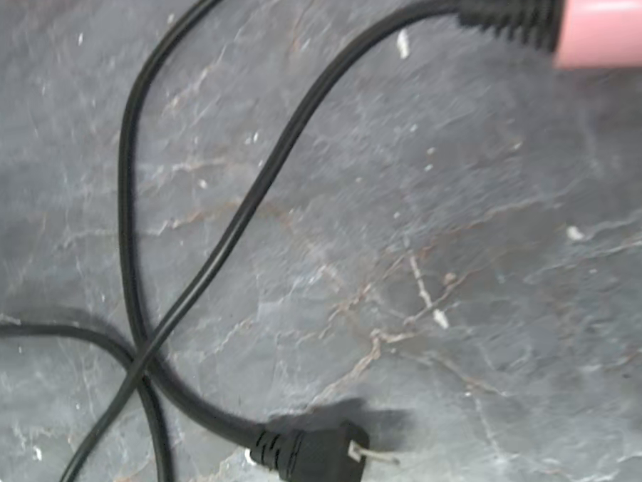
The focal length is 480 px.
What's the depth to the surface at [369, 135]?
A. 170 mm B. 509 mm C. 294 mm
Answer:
A
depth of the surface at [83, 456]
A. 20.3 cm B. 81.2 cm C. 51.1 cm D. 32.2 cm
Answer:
A
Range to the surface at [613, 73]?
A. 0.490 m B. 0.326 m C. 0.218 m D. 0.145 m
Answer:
D
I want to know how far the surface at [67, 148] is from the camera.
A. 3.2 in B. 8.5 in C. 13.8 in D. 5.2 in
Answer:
B
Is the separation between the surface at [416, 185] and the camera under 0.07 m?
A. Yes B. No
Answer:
B
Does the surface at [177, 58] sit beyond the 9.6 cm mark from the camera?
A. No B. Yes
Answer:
B
